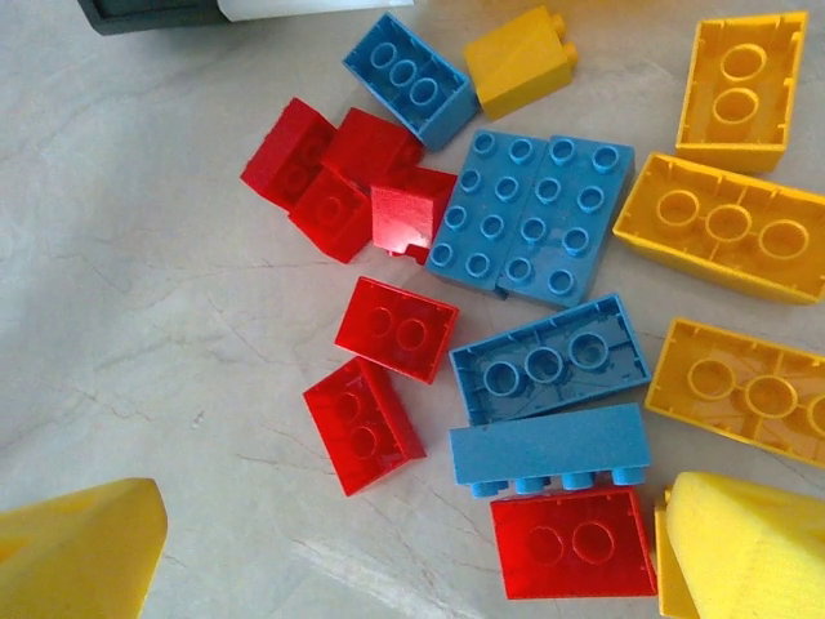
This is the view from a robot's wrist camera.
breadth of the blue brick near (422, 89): 3.1 cm
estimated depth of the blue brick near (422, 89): 22.7 cm
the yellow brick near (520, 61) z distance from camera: 21.2 cm
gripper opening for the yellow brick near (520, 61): 3.8 cm
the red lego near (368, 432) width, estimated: 3.6 cm
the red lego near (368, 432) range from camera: 20.9 cm
